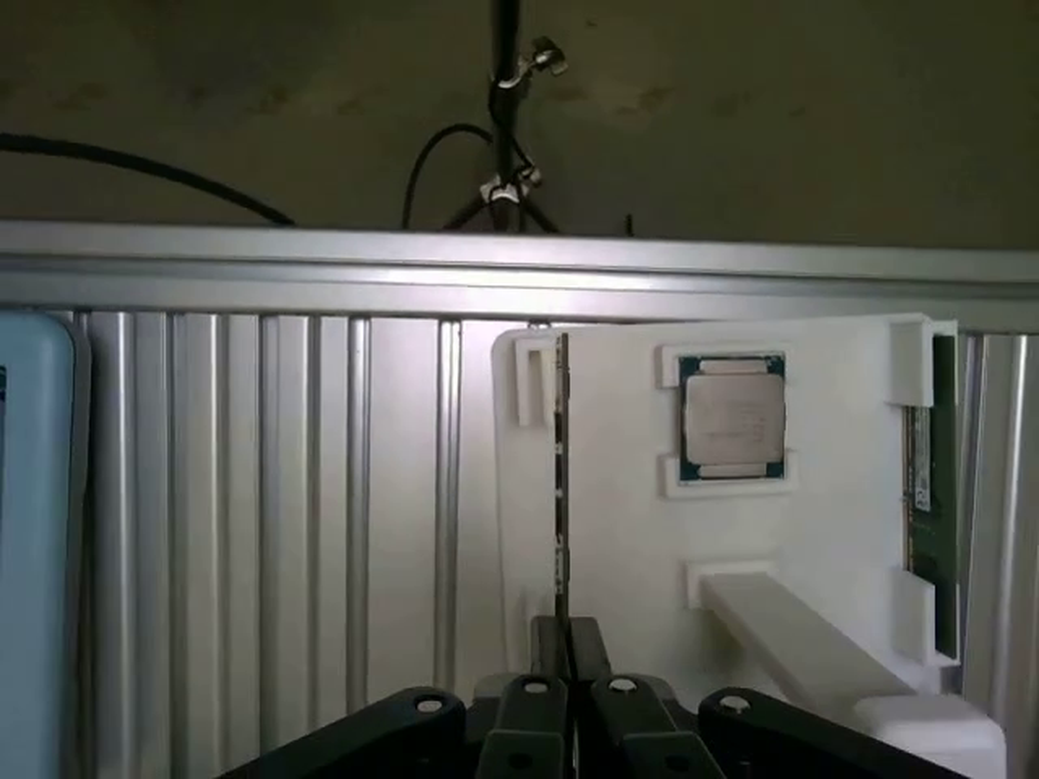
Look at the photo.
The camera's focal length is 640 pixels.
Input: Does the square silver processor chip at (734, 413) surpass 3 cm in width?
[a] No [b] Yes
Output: [b] Yes
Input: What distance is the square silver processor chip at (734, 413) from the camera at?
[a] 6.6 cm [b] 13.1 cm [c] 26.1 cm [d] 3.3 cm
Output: [c] 26.1 cm
